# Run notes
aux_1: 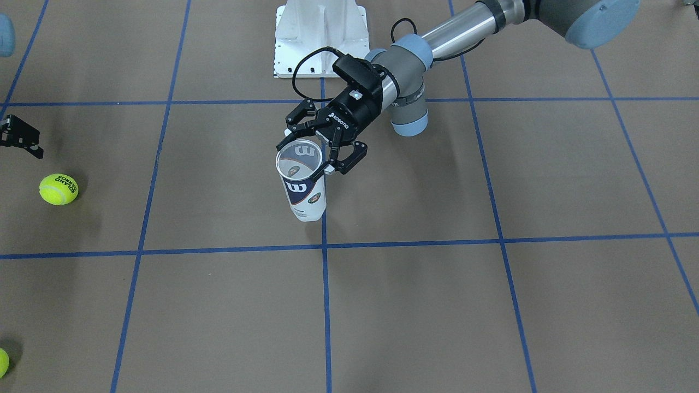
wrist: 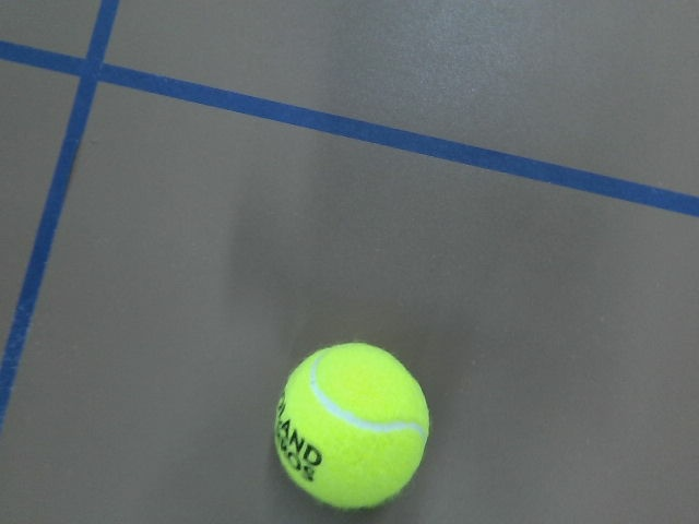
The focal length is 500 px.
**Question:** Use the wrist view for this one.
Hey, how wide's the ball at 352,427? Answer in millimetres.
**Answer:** About 67mm.

